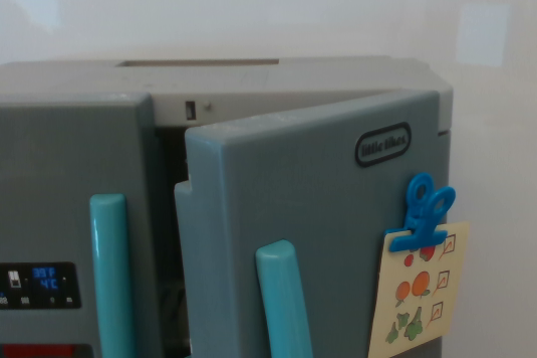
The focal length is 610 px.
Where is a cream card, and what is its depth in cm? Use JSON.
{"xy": [418, 293], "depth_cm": 35.5}
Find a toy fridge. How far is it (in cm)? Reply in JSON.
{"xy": [60, 168], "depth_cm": 30.8}
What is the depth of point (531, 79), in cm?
57.6
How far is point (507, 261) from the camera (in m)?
0.625
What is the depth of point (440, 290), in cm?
36.8
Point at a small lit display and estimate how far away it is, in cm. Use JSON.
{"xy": [40, 285], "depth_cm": 32.6}
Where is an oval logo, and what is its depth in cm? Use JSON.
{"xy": [382, 145], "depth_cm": 31.0}
